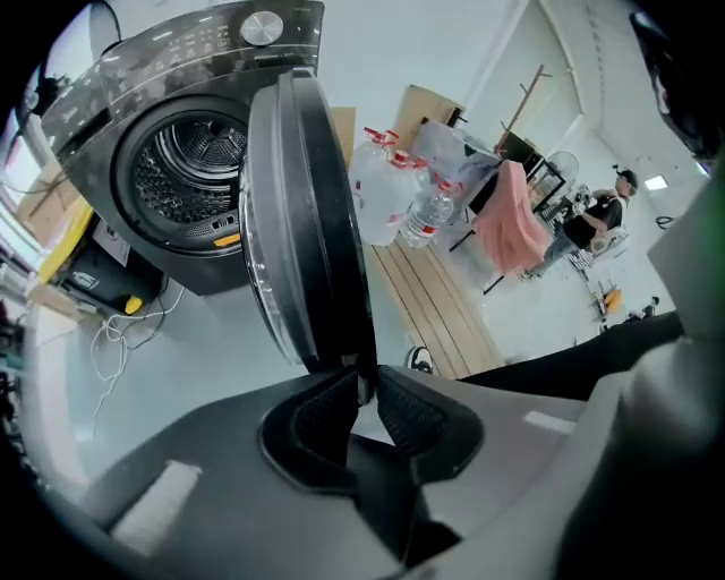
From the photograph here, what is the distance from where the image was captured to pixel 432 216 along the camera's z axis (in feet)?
3.206

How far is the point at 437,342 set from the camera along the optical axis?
82.0 centimetres

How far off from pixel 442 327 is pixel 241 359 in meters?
0.958

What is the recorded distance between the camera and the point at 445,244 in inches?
48.40

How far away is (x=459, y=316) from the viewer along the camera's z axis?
3.120 feet

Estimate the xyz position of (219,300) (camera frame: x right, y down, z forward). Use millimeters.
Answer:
(-639, 64, 614)

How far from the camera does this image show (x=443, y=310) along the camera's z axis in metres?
0.921

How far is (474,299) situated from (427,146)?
3.459 feet

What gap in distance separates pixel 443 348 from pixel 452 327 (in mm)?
145

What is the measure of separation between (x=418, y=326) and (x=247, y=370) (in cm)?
78.1

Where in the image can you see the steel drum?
(181, 171)

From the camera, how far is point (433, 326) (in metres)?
0.850

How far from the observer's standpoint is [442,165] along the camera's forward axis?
85.4cm

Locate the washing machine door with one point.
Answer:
(300, 215)

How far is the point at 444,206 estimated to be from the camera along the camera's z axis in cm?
92.4

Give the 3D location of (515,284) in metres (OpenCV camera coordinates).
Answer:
(1.482, -0.012, 1.361)
